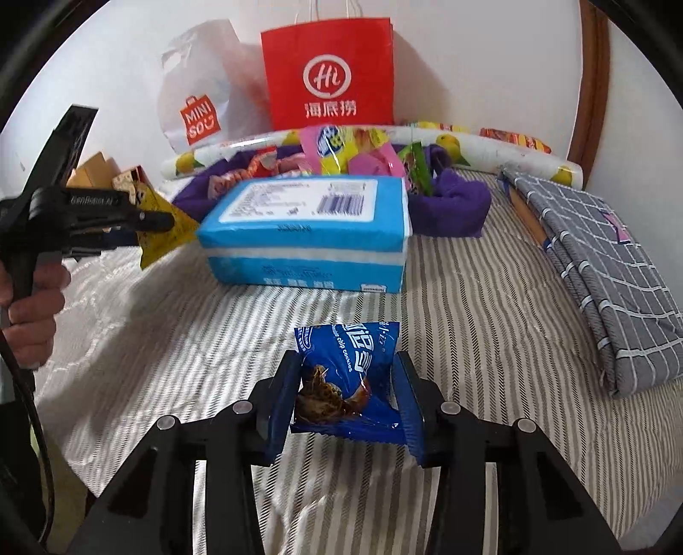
Query: Of the two, the blue tissue pack at (305, 230) and the blue chocolate chip cookie packet at (346, 375), which one is farther back?
Result: blue tissue pack
Query: Estimate the distance from the camera to the spot at (226, 148). (in mm) Number only.
Result: 398
Query: what depth is the spot at (420, 162) at
(in mm) Number only.
Result: 259
Query: Report the depth value at the spot at (187, 471). (in mm) Number only.
Result: 55
Query: Which one's nearer, the spot at (539, 193) or the spot at (480, 299)?
Result: spot at (480, 299)
